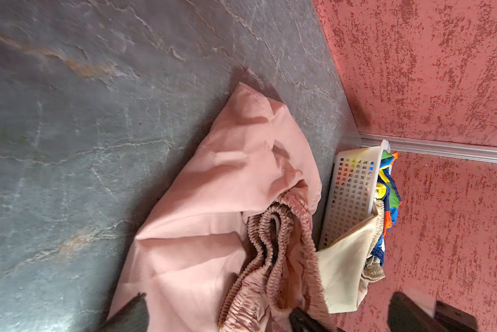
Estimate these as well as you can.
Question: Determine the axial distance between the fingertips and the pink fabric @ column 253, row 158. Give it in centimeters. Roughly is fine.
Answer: Roughly 16 cm.

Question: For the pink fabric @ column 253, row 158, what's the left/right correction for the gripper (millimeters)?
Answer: Roughly 12 mm to the left.

